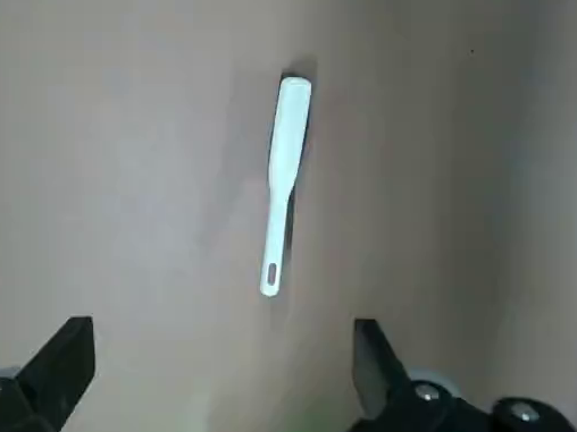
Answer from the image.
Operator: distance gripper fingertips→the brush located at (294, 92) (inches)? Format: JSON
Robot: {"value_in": 16.5}
